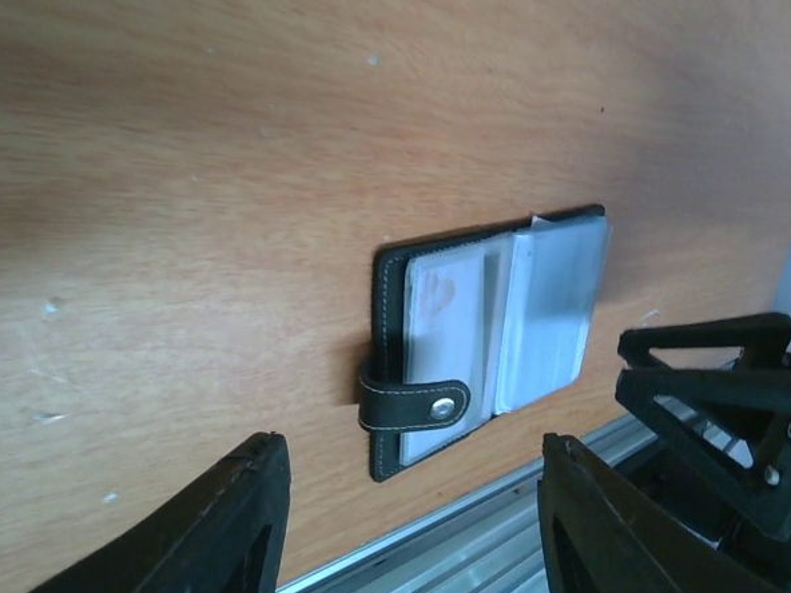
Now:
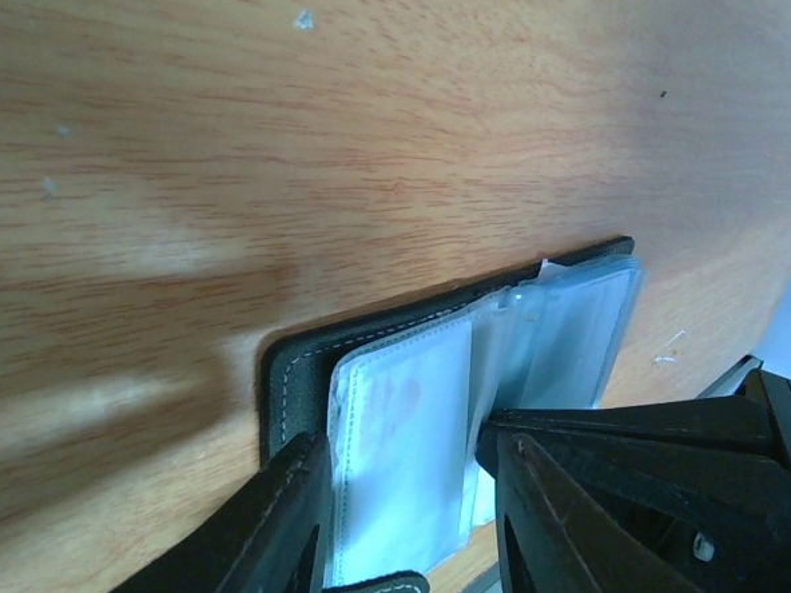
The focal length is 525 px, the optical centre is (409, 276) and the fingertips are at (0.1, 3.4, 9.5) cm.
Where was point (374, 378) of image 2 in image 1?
[427, 272]
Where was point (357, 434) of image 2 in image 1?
[418, 305]
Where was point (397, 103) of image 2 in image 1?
[418, 104]
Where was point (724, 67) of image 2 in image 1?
[654, 93]
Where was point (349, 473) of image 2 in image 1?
[414, 331]
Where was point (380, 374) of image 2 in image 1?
[430, 270]
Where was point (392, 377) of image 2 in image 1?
[437, 274]
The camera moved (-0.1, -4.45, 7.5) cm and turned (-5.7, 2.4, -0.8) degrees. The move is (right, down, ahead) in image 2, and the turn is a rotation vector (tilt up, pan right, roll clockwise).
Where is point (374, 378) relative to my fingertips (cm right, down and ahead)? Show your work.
Same point in image 1: (427, 272)
Lens distortion: small
Without the rotation = (427, 272) rotated by (5.7, -2.4, 0.8) degrees = (405, 220)
Parallax in y = 220 - 378 = -158 px
Pixels from centre = 220 - 276 = -56 px
Depth = (focal length × move down - pixels from centre × move ahead) / parallax = (525 × (-4.45) - (-56) × 7.5) / (-158) = (-2336.25 - (-420)) / (-158) = -1916.25 / (-158) = 12.1 cm
Right of the camera = (x - centre x) × depth / focal length = (374 - 409) × 12.1 / 525 = -0.8 cm
Down from the camera = (y - centre y) × depth / focal length = (378 - 276) × 12.1 / 525 = 2.4 cm
From the fingertips = (right, down, depth) - fingertips = (-0.8, 2.4, 12.1) - (0.1, 3.4, 9.5) = (-0.9, -1.0, 2.6) cm
Between the fingers? no
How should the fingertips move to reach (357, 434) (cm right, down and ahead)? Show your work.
Same point in image 1: (418, 305)
Lens distortion: small
Without the rotation = (418, 305) rotated by (5.7, -2.4, 0.8) degrees = (396, 253)
Parallax in y = 253 - 434 = -181 px
Pixels from centre = 253 - 276 = -23 px
Depth = (focal length × move down - pixels from centre × move ahead) / parallax = (525 × (-4.45) - (-23) × 7.5) / (-181) = (-2336.25 - (-172.5)) / (-181) = -2163.75 / (-181) = 12.0 cm
Right of the camera = (x - centre x) × depth / focal length = (357 - 409) × 12.0 / 525 = -1.2 cm
Down from the camera = (y - centre y) × depth / focal length = (434 - 276) × 12.0 / 525 = 3.6 cm
From the fingertips = (right, down, depth) - fingertips = (-1.2, 3.6, 12.0) - (0.1, 3.4, 9.5) = (-1.3, 0.2, 2.5) cm
Between the fingers? no
